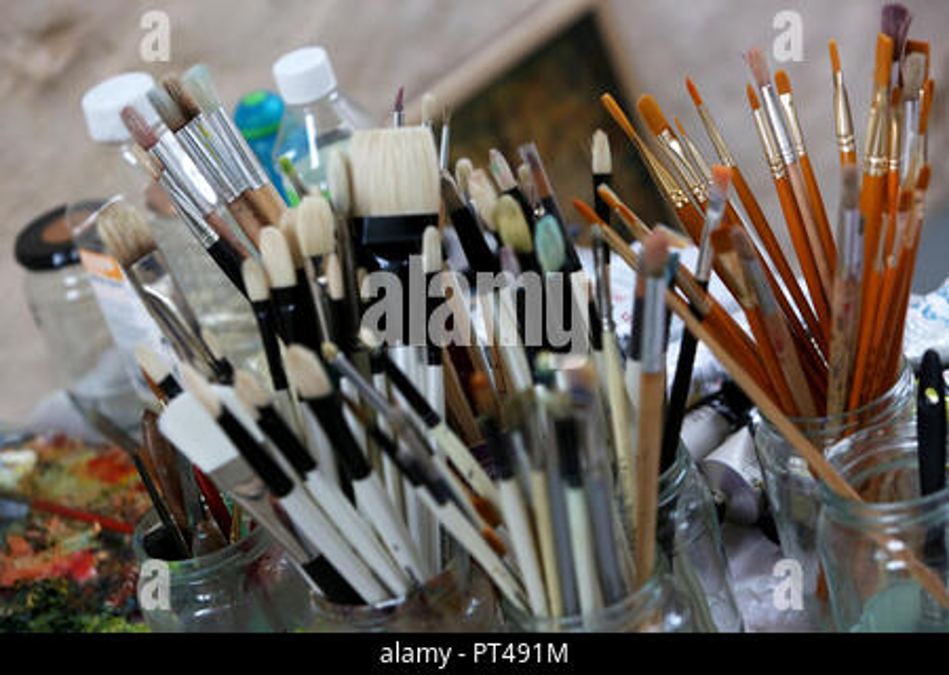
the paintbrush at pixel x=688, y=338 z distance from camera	826 mm
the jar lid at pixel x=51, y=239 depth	1315 mm
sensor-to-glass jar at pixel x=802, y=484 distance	848 mm
